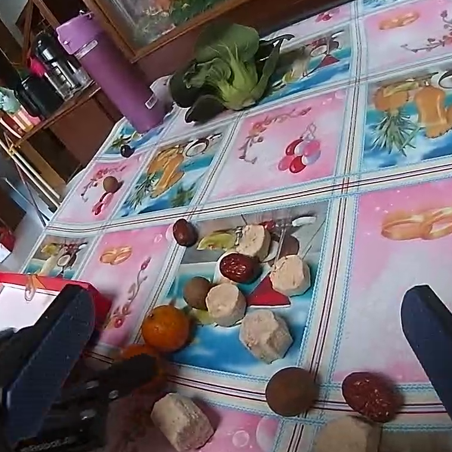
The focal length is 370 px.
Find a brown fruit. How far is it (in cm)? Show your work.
Location: (240, 268)
Edge pixels: (220, 261), (257, 274)
Span in pixels = sqrt((257 - 220)^2 + (274 - 261)^2) = 39 px
Actual span ≈ 2.6 cm
Distance from the camera = focal length * actual span / span in pixels = 370 * 2.6 / 39 = 24.7 cm
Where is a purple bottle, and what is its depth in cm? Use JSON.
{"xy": [84, 39], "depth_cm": 47.7}
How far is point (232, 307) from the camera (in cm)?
21.4
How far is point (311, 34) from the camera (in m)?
0.474
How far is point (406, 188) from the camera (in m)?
0.222
